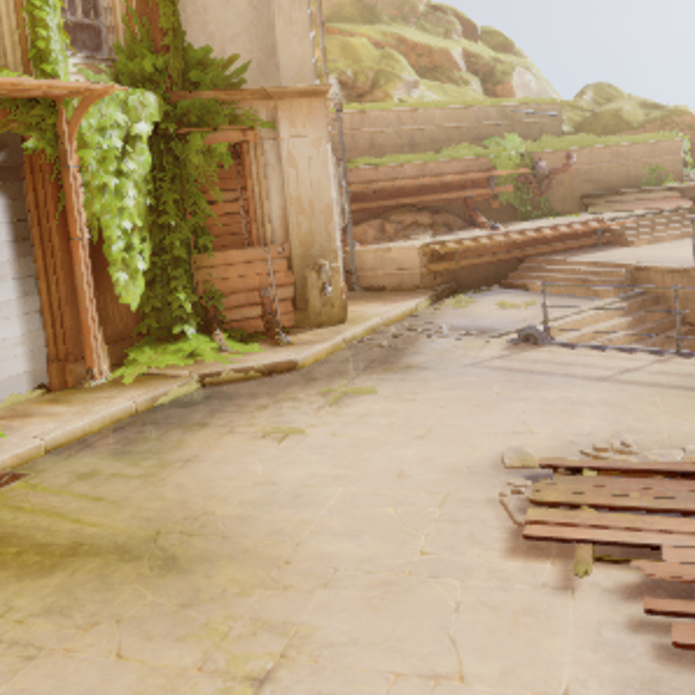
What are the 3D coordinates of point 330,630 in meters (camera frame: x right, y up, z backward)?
(-0.11, -1.86, -5.32)

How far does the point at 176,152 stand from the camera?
1287 cm

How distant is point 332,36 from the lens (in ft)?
92.6

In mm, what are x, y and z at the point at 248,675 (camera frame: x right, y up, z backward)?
(-609, -1994, -4967)

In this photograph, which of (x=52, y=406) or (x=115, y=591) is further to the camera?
(x=52, y=406)

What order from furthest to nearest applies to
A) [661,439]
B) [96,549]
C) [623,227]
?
[623,227] → [661,439] → [96,549]

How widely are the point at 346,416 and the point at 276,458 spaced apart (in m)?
1.42

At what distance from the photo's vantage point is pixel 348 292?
17915mm

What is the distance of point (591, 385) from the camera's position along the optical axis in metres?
9.82

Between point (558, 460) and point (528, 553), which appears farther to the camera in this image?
point (558, 460)

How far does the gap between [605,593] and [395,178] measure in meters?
15.5

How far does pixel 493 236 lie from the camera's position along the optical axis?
17.8 metres

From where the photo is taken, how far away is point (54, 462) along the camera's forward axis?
29.5 feet

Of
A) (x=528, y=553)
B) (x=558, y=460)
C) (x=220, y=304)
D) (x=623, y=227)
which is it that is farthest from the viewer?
(x=623, y=227)

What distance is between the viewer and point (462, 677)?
474 cm

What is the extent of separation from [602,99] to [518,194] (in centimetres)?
1328

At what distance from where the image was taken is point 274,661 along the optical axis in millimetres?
5073

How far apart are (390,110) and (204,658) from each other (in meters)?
17.6

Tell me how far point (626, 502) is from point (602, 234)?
1437cm

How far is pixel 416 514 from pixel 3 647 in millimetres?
3312

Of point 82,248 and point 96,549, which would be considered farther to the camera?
point 82,248

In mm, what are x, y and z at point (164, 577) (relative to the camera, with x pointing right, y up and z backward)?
(-1440, -1769, -6227)

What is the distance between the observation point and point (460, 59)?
2992cm
